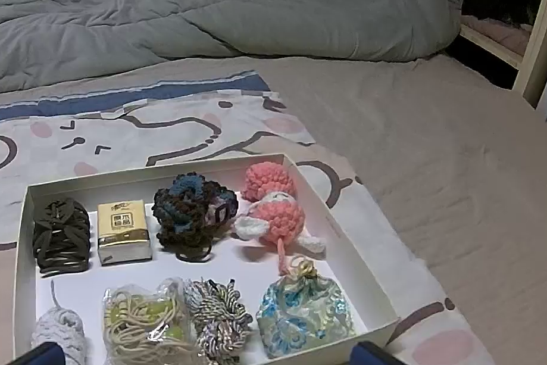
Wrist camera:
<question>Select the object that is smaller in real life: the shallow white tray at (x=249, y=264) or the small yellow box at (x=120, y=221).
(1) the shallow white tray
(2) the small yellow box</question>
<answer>(2) the small yellow box</answer>
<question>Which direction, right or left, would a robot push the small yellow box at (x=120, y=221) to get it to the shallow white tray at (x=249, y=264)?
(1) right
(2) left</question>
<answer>(1) right</answer>
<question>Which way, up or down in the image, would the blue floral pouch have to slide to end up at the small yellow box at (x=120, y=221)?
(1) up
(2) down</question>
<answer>(1) up</answer>
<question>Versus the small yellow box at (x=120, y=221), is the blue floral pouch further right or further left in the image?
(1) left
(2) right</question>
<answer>(2) right</answer>
